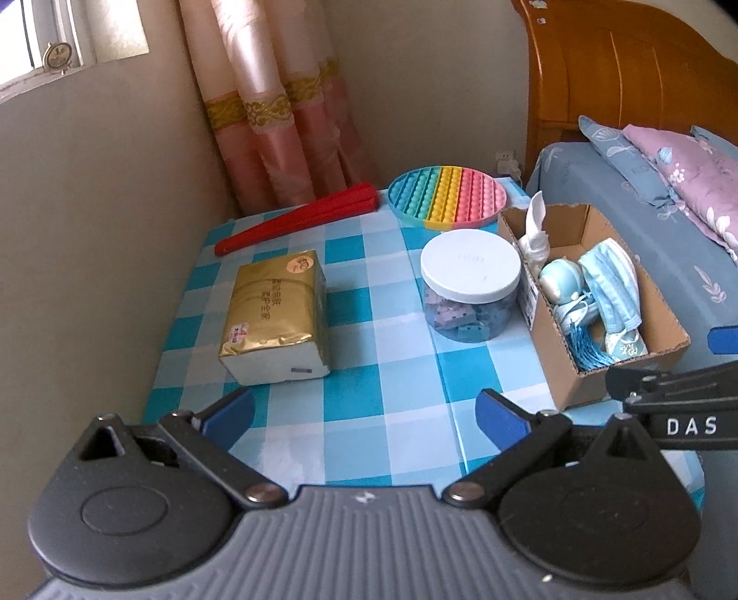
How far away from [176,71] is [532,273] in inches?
26.58

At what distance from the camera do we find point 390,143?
1.188 m

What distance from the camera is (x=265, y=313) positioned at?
0.329 meters

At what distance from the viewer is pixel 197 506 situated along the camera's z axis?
0.173 feet

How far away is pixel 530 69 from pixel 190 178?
1.117 m

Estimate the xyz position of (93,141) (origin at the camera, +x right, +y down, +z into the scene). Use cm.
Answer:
(-32.3, -20.1, 27.4)

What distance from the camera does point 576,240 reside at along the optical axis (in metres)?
0.407

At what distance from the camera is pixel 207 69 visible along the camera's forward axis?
50.3 cm

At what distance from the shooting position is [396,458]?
0.274 meters

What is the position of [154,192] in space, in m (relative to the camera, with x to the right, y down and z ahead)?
(-0.312, -0.174, 0.417)

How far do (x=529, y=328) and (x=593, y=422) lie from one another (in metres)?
0.121

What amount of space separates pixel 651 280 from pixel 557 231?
6.22 inches

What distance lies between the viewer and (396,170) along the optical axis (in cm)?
127.1

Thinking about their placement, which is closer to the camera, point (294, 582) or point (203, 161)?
point (294, 582)

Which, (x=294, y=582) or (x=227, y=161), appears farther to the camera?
(x=227, y=161)

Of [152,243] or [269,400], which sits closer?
[269,400]

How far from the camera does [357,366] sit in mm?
347

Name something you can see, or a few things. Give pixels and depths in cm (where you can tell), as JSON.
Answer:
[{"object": "blue face mask", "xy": [611, 286], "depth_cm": 25.5}, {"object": "rainbow bubble mat", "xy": [448, 196], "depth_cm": 53.4}, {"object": "red folded fan", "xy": [299, 221], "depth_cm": 53.9}, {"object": "white-lidded jar", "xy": [471, 286], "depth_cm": 30.3}, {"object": "gold tissue pack", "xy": [274, 314], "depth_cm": 32.6}, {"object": "cardboard box", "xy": [664, 319]}]
